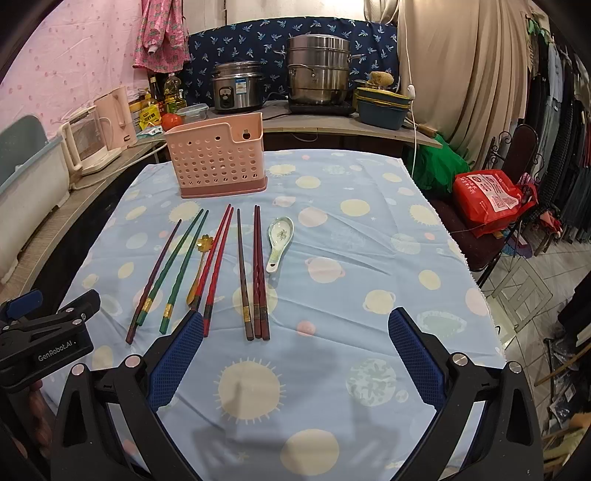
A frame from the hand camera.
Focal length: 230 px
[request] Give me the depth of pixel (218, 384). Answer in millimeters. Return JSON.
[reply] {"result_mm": 186}
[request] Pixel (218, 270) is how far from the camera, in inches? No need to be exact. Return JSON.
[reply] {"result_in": 11}
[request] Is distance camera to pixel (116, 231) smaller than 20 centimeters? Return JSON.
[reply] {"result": false}
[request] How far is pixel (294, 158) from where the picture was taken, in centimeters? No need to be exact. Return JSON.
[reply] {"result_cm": 55}
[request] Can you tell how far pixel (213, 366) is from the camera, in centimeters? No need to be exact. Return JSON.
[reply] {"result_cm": 20}
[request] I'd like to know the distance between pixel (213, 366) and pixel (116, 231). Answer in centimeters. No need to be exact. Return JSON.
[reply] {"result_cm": 36}
